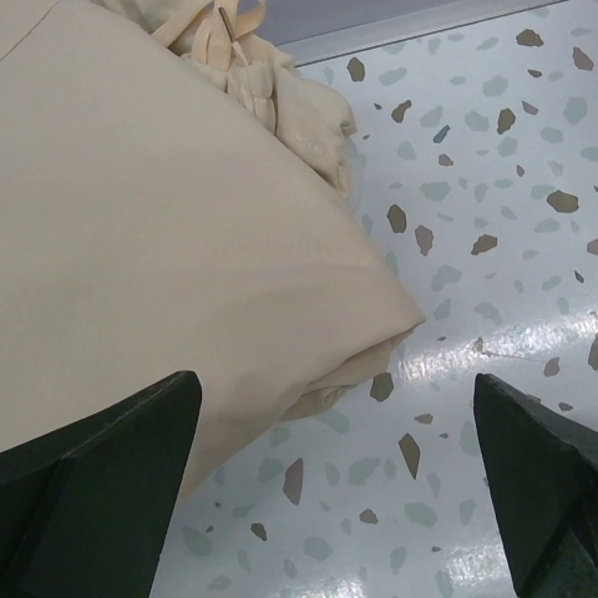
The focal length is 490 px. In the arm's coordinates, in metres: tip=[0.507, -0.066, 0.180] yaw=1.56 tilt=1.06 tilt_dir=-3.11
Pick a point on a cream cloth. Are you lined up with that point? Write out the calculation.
Cream cloth: pixel (104, 224)
Going straight down, the gripper lands at: (350, 391)
Offset right in the image ≈ -0.095 m
Offset up in the image ≈ 0.062 m
Image right, in the arm's axes = (cos(yaw), sin(yaw)) = (cos(1.56), sin(1.56)) = (0.011, 1.000)
Image up, in the arm's axes = (-sin(yaw), cos(yaw)) = (-1.000, 0.011)
Move = offset right × image right + offset up × image up = -0.095 × (0.011, 1.000) + 0.062 × (-1.000, 0.011) = (-0.063, -0.094) m
Target = tip + move = (0.507, -0.066) + (-0.063, -0.094) = (0.444, -0.160) m
Length of the move = √((-0.063)² + (-0.094)²) = 0.113 m
Lined up (within 0.02 m)? 0.113 ≥ 0.02, so no
